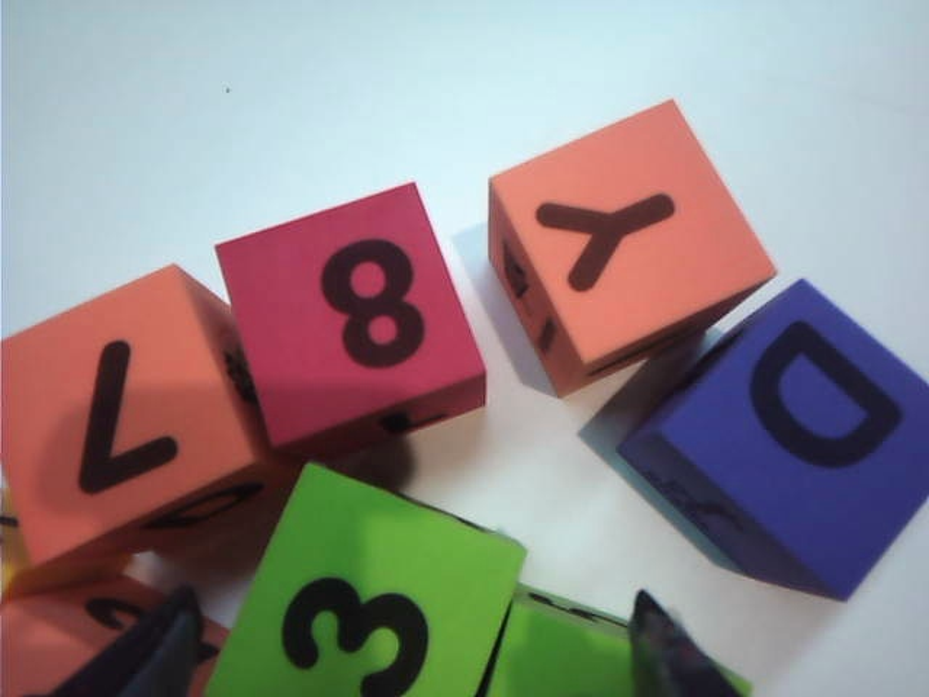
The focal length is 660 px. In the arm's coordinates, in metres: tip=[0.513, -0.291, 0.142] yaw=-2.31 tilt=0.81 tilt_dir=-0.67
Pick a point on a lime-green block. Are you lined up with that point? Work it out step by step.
Lime-green block: at (379, 596)
Going straight down, the gripper lands at: (443, 597)
Gap right in the image ≈ -0.013 m
Gap up in the image ≈ 0.000 m
Image right, in the arm's axes = (cos(yaw), sin(yaw)) = (cos(-2.31), sin(-2.31)) = (-0.674, -0.739)
Image up, in the arm's axes = (-sin(yaw), cos(yaw)) = (0.739, -0.674)
Move = gap right × image right + gap up × image up = -0.013 × (-0.674, -0.739) + 0.000 × (0.739, -0.674) = (0.009, 0.010) m
New position = tip + move = (0.513, -0.291) + (0.009, 0.010) = (0.522, -0.281) m
Distance to move = √(0.009² + 0.010²) = 0.013 m
Lined up (within 0.02 m)? 0.013 < 0.02, so yes
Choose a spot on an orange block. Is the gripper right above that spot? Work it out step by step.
Orange block: at (624, 247)
Going straight down, the gripper lands at: (443, 597)
Gap right in the image ≈ 0.040 m
Gap up in the image ≈ 0.077 m
Image right, in the arm's axes = (cos(yaw), sin(yaw)) = (cos(-2.31), sin(-2.31)) = (-0.674, -0.739)
Image up, in the arm's axes = (-sin(yaw), cos(yaw)) = (0.739, -0.674)
Move = gap right × image right + gap up × image up = 0.040 × (-0.674, -0.739) + 0.077 × (0.739, -0.674) = (0.030, -0.081) m
New position = tip + move = (0.513, -0.291) + (0.030, -0.081) = (0.543, -0.372) m
Distance to move = √(0.030² + (-0.081)²) = 0.086 m
Lined up (within 0.02 m)? 0.086 ≥ 0.02, so no
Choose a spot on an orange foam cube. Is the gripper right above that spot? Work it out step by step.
Orange foam cube: at (55, 630)
Going straight down, the gripper lands at: (443, 597)
Gap right in the image ≈ -0.078 m
Gap up in the image ≈ -0.009 m
Image right, in the arm's axes = (cos(yaw), sin(yaw)) = (cos(-2.31), sin(-2.31)) = (-0.674, -0.739)
Image up, in the arm's axes = (-sin(yaw), cos(yaw)) = (0.739, -0.674)
Move = gap right × image right + gap up × image up = -0.078 × (-0.674, -0.739) + (-0.009) × (0.739, -0.674) = (0.046, 0.064) m
New position = tip + move = (0.513, -0.291) + (0.046, 0.064) = (0.559, -0.227) m
Distance to move = √(0.046² + 0.064²) = 0.079 m
Lined up (within 0.02 m)? 0.079 ≥ 0.02, so no
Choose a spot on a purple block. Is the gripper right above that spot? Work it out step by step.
Purple block: at (788, 446)
Going straight down, the gripper lands at: (443, 597)
Gap right in the image ≈ 0.072 m
Gap up in the image ≈ 0.032 m
Image right, in the arm's axes = (cos(yaw), sin(yaw)) = (cos(-2.31), sin(-2.31)) = (-0.674, -0.739)
Image up, in the arm's axes = (-sin(yaw), cos(yaw)) = (0.739, -0.674)
Move = gap right × image right + gap up × image up = 0.072 × (-0.674, -0.739) + 0.032 × (0.739, -0.674) = (-0.025, -0.075) m
New position = tip + move = (0.513, -0.291) + (-0.025, -0.075) = (0.488, -0.366) m
Distance to move = √((-0.025)² + (-0.075)²) = 0.079 m
Lined up (within 0.02 m)? 0.079 ≥ 0.02, so no
